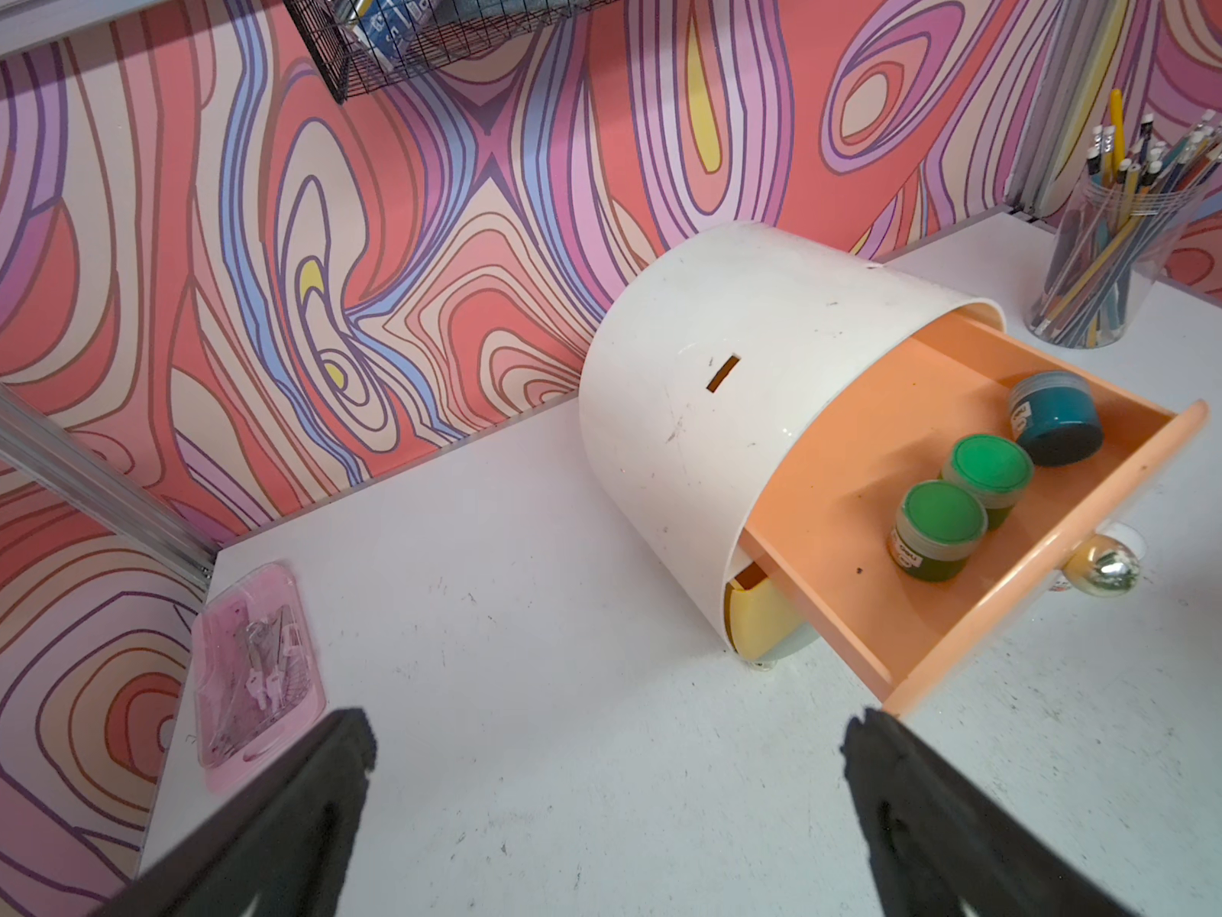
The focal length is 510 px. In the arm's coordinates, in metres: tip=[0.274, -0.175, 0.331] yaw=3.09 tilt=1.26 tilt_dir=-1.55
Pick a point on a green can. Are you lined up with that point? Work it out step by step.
Green can: pixel (939, 526)
Going straight down, the gripper lands at: (716, 915)
Error right in the picture: about 0.128 m
Error up in the picture: about 0.107 m
Picture right, in the arm's axes = (cos(yaw), sin(yaw)) = (cos(3.09), sin(3.09)) = (-0.999, 0.052)
Picture up, in the arm's axes = (-sin(yaw), cos(yaw)) = (-0.052, -0.999)
Move = error right * picture right + error up * picture up = 0.128 * (-0.999, 0.052) + 0.107 * (-0.052, -0.999) = (-0.133, -0.100) m
Target = tip + move = (0.274, -0.175) + (-0.133, -0.100) = (0.141, -0.275) m
Distance to move = sqrt((-0.133)^2 + (-0.100)^2) = 0.166 m
Lined up (within 0.02 m)? 0.166 >= 0.02, so no
